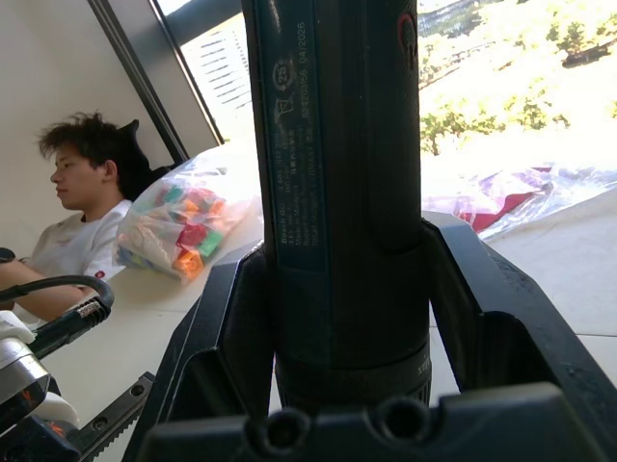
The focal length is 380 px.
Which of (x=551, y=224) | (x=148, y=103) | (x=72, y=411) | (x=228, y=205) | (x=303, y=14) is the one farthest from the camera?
(x=148, y=103)

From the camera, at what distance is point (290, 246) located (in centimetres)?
7.7

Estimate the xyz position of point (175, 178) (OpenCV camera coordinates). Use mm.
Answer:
(-195, -73, 553)

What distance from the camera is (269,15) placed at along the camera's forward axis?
0.220 ft

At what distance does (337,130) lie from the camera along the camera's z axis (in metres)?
0.067

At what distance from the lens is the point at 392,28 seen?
0.214 feet

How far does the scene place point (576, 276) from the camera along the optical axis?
24.7 centimetres

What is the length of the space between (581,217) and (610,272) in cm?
6.6

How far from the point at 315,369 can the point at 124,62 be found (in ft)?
3.507

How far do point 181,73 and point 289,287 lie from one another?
109.3 cm

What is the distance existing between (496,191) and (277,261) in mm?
328

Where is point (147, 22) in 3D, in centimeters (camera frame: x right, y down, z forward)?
(-41.3, -52.9, 95.6)

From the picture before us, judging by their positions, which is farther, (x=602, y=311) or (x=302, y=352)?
(x=602, y=311)

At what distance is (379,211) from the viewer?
7.2 centimetres

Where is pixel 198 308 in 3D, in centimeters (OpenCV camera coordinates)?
(-2.1, 1.5, 7.0)

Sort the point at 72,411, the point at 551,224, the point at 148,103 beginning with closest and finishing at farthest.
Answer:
the point at 72,411
the point at 551,224
the point at 148,103

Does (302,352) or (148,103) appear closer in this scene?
(302,352)

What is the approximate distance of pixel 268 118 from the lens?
7.2 cm

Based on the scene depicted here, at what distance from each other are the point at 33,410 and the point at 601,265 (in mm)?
328

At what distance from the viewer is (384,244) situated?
7.3 centimetres

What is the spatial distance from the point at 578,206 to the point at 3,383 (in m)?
0.383

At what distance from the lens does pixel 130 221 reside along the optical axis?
54.5 centimetres

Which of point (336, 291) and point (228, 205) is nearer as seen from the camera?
point (336, 291)
